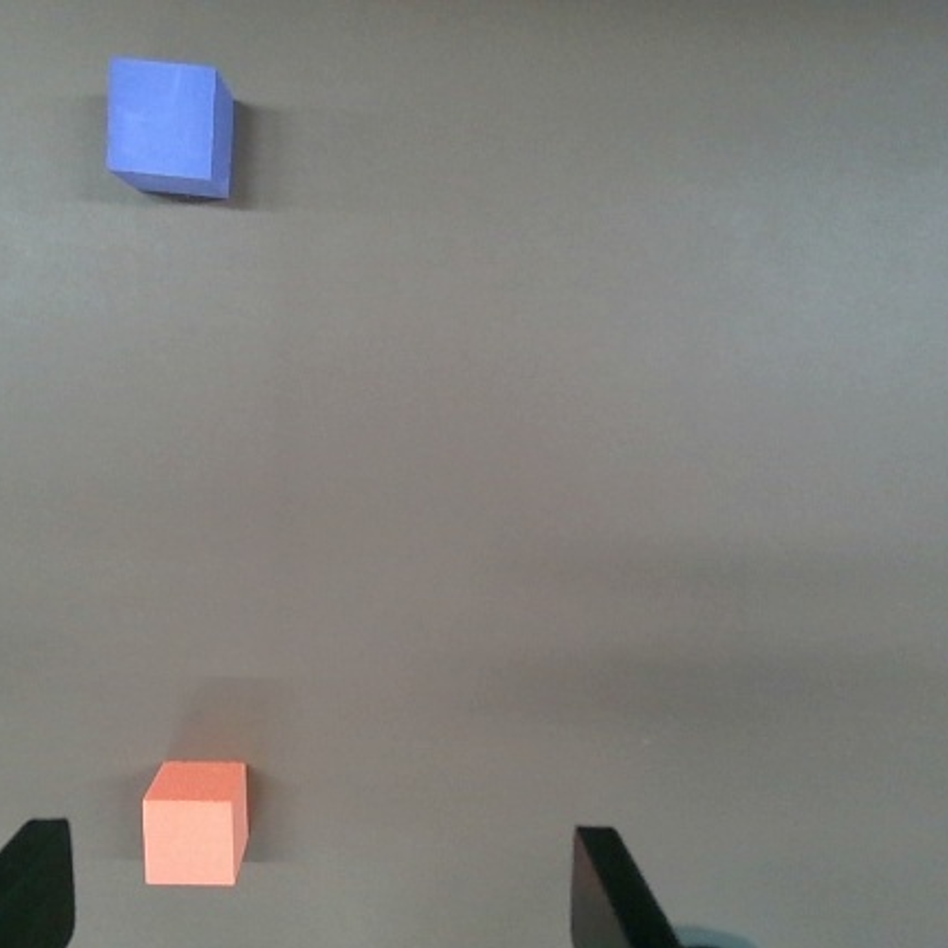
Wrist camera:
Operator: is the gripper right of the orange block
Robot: Yes.
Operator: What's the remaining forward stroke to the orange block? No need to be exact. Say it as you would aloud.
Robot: Thirty-eight centimetres.
